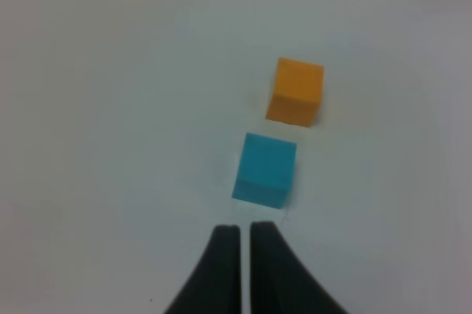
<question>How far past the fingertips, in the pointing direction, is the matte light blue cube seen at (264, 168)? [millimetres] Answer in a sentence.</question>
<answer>The forward distance from the fingertips along the gripper's axis to the matte light blue cube seen at (264, 168) is 211 mm.</answer>
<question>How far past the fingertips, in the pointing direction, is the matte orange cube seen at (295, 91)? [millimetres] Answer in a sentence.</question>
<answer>The forward distance from the fingertips along the gripper's axis to the matte orange cube seen at (295, 91) is 268 mm.</answer>
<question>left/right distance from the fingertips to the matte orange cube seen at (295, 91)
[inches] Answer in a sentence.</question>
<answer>The lateral offset of the matte orange cube seen at (295, 91) from the gripper fingertips is 2.2 in to the right.</answer>
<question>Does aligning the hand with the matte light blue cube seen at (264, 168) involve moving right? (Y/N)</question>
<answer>Y</answer>
